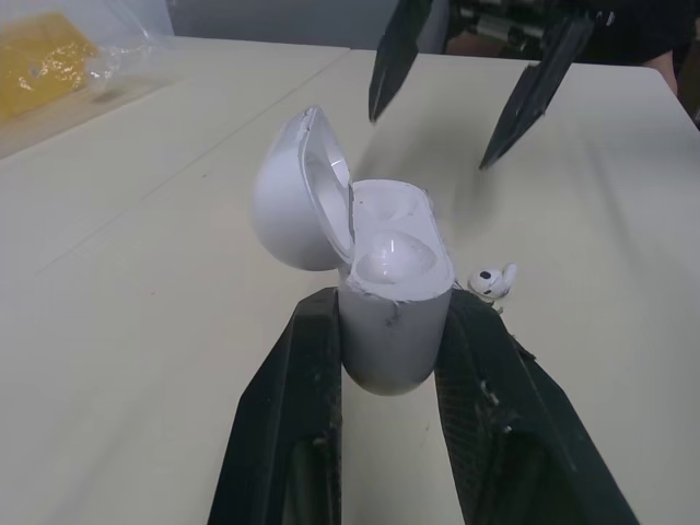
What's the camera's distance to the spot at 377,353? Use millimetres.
Around 77 mm

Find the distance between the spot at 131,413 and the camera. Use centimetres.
Around 17.3 cm

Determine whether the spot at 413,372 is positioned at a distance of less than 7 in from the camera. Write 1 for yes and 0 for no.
1

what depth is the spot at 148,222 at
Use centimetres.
Around 28.2 cm

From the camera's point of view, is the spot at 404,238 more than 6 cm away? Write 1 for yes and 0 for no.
1

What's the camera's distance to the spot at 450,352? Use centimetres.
Around 7.5 cm

